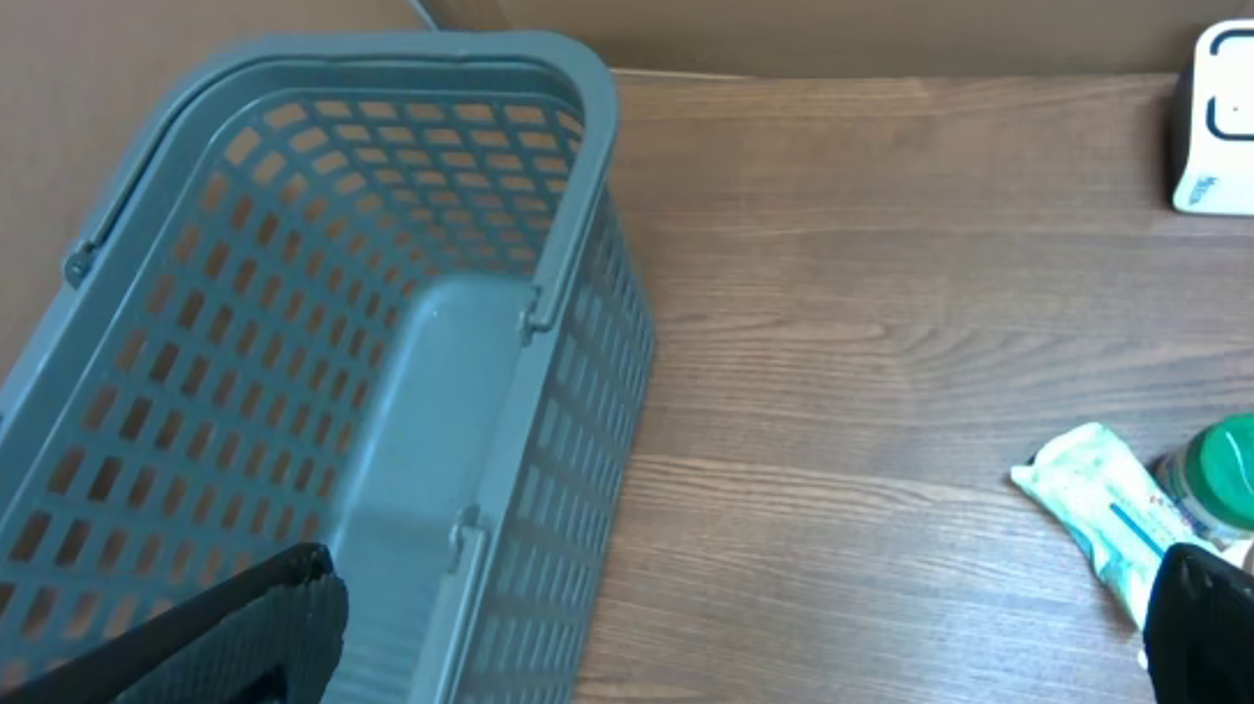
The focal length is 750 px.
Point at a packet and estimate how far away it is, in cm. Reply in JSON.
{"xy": [1084, 478], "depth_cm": 51.1}
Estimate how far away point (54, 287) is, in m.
0.482
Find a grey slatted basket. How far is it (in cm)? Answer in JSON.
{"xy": [333, 363], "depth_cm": 59.0}
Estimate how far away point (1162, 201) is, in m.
0.596
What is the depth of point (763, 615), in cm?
52.9
